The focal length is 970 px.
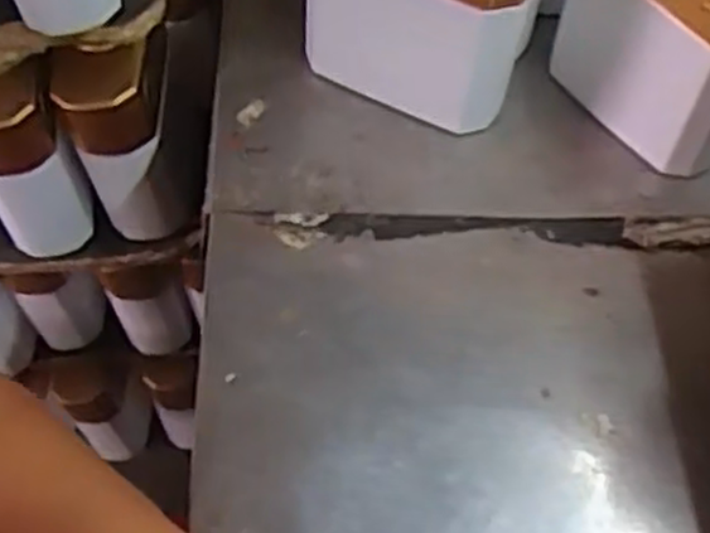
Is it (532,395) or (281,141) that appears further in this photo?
(281,141)

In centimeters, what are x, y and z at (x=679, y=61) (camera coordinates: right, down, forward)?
(15.4, -9.8, 45.3)

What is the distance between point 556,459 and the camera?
418mm

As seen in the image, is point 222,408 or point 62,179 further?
point 62,179

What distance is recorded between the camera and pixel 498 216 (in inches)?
19.60

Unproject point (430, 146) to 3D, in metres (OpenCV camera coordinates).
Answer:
(0.041, -0.065, 0.521)

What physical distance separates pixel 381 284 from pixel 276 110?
12.0cm

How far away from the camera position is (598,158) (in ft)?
1.700

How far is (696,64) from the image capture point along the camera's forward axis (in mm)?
447

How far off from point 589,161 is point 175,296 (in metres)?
0.376

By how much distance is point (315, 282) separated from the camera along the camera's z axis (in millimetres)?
475

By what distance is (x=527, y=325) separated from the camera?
46.1cm

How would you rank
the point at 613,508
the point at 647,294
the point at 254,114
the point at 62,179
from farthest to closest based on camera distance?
the point at 62,179 > the point at 254,114 > the point at 647,294 > the point at 613,508

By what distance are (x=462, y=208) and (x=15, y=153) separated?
0.956 feet

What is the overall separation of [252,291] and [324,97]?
127 mm

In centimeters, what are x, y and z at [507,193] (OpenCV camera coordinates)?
(8.0, -3.8, 50.4)

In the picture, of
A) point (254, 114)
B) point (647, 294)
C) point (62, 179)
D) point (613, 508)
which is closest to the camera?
point (613, 508)

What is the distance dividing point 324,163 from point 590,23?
155mm

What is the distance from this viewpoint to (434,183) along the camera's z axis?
50.6 cm

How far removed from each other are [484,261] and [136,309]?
0.374m

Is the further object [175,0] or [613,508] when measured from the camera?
[175,0]

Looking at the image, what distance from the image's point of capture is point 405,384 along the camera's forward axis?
437 mm

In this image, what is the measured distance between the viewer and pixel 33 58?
0.573 m
